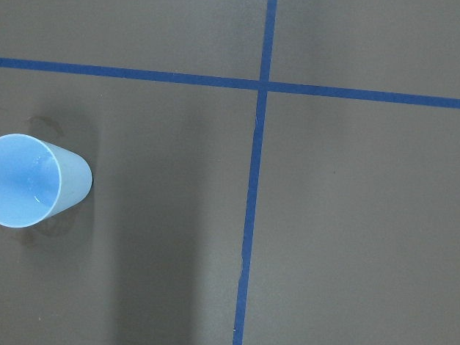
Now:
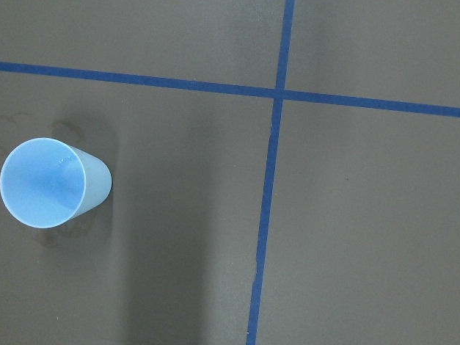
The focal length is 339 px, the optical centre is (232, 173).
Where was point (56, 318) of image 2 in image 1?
[38, 318]
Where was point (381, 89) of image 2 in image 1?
[368, 79]
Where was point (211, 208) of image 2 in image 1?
[195, 204]
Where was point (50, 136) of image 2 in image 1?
[25, 131]
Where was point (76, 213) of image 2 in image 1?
[53, 212]
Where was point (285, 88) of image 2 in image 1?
[270, 79]
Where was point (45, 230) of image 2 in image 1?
[22, 229]
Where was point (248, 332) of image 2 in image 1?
[235, 330]
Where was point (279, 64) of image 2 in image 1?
[263, 55]
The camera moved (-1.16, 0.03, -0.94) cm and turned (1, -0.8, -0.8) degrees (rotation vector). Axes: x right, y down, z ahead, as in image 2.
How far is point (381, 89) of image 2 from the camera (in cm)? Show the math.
Same point in image 1: (368, 79)
Lens distortion: small
With the camera's turn undone = (368, 79) rotated by (-1, 0.8, 0.8) degrees = (374, 87)
Disparity in x = 374 − 381 = -7 px, too small to triangulate
Depth ≈ 36.2 cm
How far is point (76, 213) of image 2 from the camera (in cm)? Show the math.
Same point in image 1: (53, 212)
Lens distortion: small
With the camera's turn undone = (53, 212) rotated by (-1, 0.8, 0.8) degrees = (58, 215)
Disparity in x = 58 − 76 = -18 px
Pixels from centre = 58 − 232 = -174 px
Depth = (focal length × move right − pixels from centre × move ahead) / disparity = (339 × (-1.16) − (-174) × (-0.94)) / (-18) = (-393.24 − 163.56) / (-18) = -556.8 / (-18) = 30.9 cm
